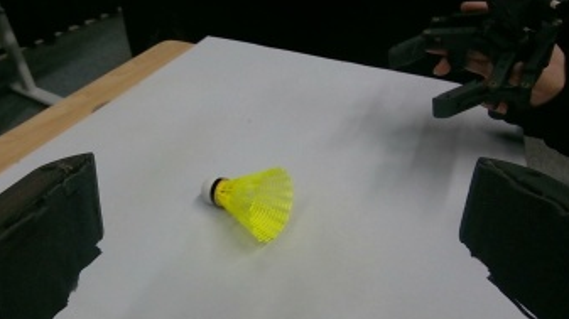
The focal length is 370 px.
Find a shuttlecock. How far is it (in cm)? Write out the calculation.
Position in the image: (252, 200)
Opposite edges: (248, 174), (261, 242)
Size in pixels = sqrt((261 - 248)^2 + (242 - 174)^2) = 69 px
Real size ≈ 6.0 cm
Depth = focal length * real size / size in pixels = 370 * 6.0 / 69 = 32.2 cm
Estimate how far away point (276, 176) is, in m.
0.32
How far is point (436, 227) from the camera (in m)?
0.33
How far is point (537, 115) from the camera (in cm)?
38.3
